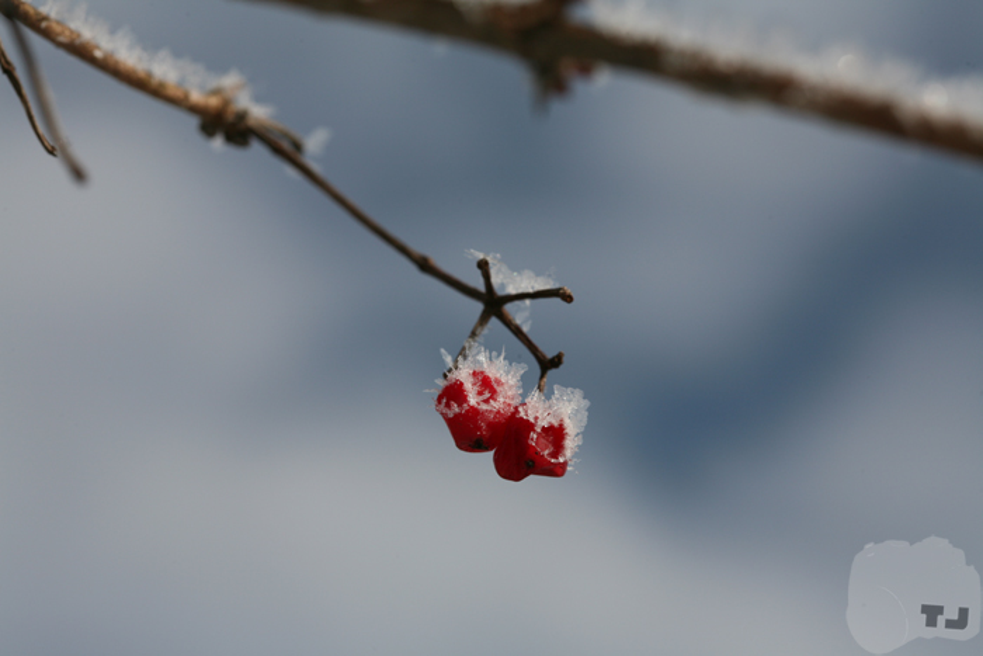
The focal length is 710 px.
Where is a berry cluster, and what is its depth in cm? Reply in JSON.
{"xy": [510, 417], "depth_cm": 7.6}
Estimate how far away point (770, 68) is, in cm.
2.9
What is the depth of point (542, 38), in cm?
3.1
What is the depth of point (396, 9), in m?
0.032
